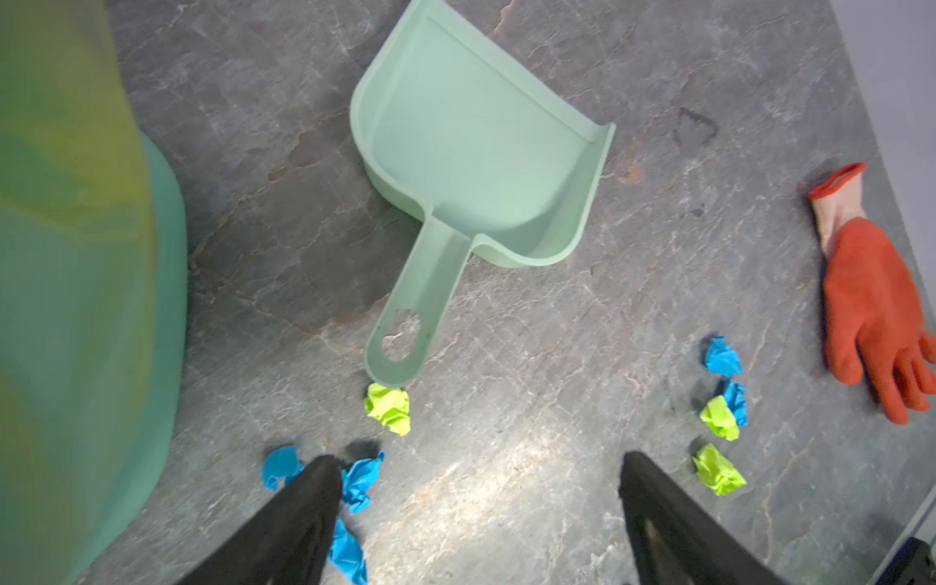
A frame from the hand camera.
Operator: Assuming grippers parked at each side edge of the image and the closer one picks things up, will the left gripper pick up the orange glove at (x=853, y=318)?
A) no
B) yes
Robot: A
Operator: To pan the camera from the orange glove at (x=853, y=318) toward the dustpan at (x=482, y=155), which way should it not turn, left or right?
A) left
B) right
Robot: B
